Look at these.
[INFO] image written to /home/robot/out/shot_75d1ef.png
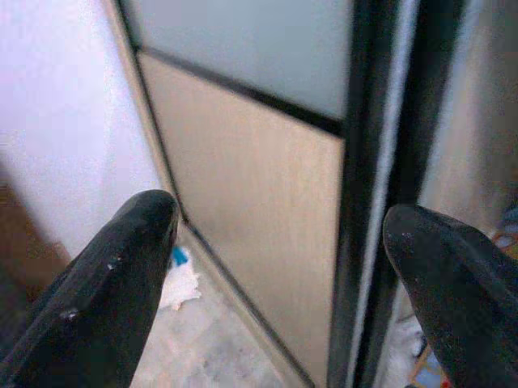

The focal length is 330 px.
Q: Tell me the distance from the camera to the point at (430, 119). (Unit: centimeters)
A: 25.7 centimeters.
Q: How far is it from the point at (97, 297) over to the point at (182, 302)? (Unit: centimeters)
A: 104.2 centimeters.
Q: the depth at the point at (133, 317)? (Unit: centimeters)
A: 7.1 centimeters.
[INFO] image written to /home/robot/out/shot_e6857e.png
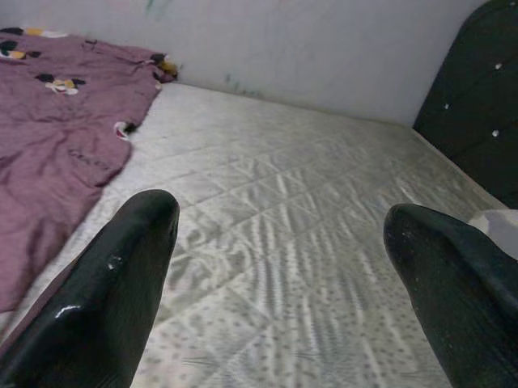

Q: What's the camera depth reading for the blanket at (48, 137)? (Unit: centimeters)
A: 72.0 centimeters.
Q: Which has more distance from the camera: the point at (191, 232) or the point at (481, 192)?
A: The point at (481, 192).
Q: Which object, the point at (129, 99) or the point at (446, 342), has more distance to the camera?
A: The point at (129, 99).
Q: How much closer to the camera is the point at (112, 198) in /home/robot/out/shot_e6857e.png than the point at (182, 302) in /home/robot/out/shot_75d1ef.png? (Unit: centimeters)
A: 39.4 centimeters.
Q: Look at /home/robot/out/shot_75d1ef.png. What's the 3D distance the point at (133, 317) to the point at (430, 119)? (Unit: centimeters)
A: 26.0 centimeters.
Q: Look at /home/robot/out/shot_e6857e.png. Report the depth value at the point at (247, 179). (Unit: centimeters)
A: 79.5 centimeters.
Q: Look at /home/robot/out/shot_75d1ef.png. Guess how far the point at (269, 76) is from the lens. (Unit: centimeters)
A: 38.5 centimeters.
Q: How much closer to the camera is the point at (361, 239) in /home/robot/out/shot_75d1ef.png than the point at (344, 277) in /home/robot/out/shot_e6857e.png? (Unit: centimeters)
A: 23.8 centimeters.
